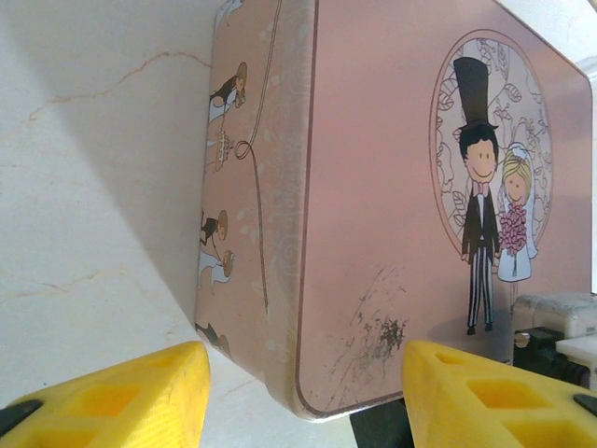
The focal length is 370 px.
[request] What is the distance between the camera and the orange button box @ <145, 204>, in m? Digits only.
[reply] not in the image
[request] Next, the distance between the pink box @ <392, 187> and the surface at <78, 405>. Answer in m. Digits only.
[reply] 0.109
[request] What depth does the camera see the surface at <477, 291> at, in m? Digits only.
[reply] 0.162
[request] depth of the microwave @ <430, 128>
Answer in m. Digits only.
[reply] not found
